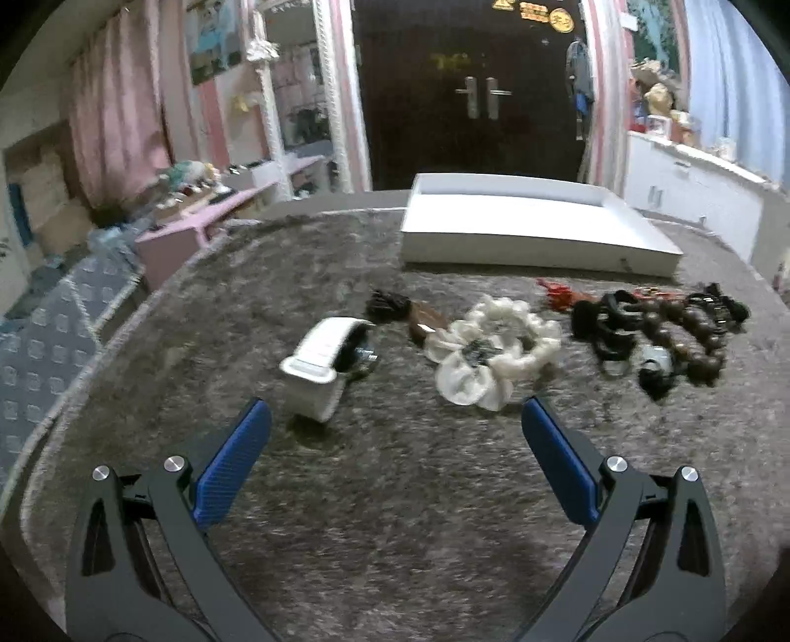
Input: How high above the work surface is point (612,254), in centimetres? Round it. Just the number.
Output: 2
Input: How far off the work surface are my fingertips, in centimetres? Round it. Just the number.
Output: 4
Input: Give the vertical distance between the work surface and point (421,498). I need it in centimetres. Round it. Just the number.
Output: 0
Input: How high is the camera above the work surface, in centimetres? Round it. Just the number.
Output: 15
